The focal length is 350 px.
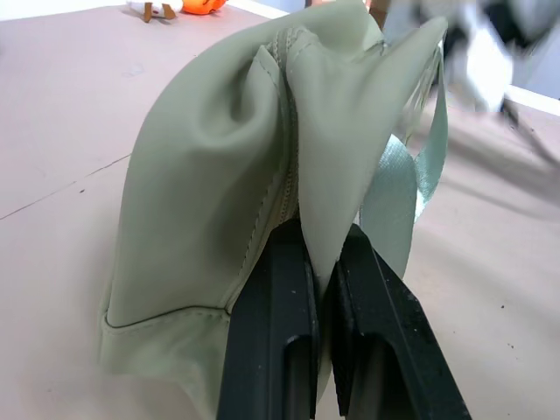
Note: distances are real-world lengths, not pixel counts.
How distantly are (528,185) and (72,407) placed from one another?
16.56 inches

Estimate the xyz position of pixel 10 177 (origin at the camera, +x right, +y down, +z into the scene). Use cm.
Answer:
(-20.6, -2.4, 25.2)

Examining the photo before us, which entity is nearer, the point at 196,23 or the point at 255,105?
the point at 255,105

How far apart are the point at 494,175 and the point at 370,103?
350mm

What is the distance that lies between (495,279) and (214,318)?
0.225 metres

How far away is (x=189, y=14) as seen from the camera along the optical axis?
25.70 inches

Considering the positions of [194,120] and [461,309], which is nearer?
[194,120]

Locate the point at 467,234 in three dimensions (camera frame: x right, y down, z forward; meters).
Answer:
(0.150, 0.020, 0.281)

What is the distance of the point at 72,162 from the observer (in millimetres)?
275

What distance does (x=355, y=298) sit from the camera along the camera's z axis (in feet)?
0.200

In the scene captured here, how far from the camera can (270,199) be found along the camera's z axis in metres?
0.094

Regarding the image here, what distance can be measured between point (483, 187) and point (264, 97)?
323 mm

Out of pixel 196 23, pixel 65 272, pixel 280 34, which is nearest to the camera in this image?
pixel 280 34

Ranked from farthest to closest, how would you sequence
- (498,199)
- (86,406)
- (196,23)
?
(196,23) > (498,199) > (86,406)

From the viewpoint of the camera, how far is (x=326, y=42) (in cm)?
10.4

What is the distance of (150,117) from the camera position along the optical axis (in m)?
0.089

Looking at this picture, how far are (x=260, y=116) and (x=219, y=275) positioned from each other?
47 mm

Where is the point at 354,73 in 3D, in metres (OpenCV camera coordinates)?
(0.018, -0.036, 0.090)

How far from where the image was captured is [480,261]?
10.18 inches

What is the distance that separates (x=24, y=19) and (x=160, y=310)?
24.33 inches

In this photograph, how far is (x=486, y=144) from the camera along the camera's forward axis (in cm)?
41.3

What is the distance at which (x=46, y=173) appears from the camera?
26.1cm

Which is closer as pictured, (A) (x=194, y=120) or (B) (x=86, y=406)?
(A) (x=194, y=120)
